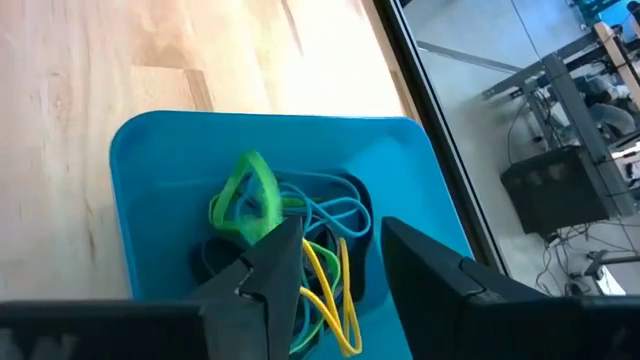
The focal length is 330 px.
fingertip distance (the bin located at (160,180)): 0.110 meters
